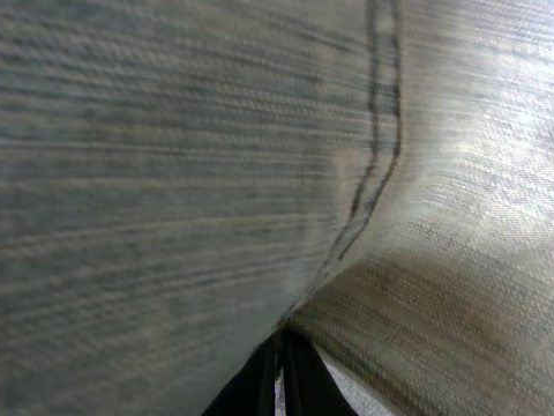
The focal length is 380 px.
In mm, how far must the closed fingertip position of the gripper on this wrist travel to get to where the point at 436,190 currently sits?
66

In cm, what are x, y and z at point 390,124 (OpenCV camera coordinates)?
(3.6, -2.6, 11.7)

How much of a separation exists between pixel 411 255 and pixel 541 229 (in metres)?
0.036

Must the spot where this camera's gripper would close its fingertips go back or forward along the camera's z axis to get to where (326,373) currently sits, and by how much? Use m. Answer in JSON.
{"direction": "back", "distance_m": 0.027}

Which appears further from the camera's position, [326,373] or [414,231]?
[414,231]

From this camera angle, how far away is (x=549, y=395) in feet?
0.304

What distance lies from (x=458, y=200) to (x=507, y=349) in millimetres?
43

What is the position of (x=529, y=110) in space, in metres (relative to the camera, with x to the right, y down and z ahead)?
(0.068, -0.026, 0.098)

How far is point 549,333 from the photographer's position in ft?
0.305

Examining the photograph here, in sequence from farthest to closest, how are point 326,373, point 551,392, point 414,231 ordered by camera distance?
point 414,231, point 551,392, point 326,373

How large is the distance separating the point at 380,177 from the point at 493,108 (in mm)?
37

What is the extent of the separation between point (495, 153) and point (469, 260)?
1.25 inches

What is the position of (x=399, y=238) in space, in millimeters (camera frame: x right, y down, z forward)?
(40, 10, 121)

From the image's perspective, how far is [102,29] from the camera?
0.080 m

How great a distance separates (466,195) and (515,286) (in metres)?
0.028

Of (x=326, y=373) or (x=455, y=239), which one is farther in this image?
(x=455, y=239)

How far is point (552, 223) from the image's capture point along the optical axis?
95 millimetres

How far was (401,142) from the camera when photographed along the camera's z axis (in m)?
0.119

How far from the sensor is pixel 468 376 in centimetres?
10.3

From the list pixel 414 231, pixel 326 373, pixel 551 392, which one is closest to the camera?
pixel 326 373

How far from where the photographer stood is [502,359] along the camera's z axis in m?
0.098

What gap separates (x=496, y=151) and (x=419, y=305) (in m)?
0.050

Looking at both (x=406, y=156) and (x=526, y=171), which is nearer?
(x=526, y=171)

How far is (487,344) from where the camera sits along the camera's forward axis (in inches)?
3.97

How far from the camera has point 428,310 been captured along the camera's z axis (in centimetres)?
11.1

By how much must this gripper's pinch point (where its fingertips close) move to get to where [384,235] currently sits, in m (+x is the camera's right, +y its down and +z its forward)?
(0.033, -0.026, 0.027)
